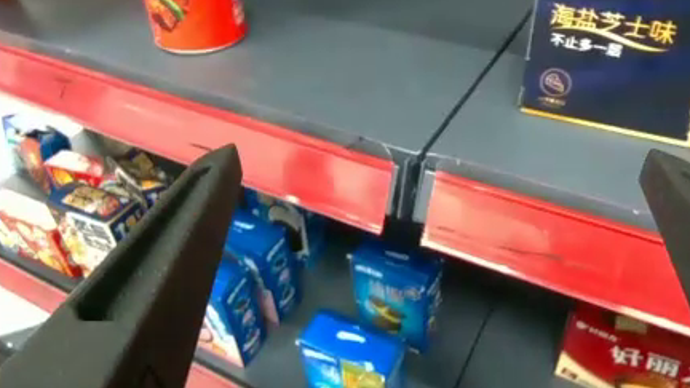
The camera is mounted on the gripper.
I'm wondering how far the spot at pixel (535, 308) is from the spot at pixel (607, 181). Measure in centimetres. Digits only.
41.5

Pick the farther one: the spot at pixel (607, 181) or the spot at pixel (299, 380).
spot at pixel (299, 380)

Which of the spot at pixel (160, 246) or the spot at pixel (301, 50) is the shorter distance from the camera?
spot at pixel (160, 246)

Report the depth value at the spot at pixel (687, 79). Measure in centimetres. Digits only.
26.6

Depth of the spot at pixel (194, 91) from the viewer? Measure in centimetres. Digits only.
36.4

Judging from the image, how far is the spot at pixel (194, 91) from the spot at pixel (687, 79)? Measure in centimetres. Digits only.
30.5

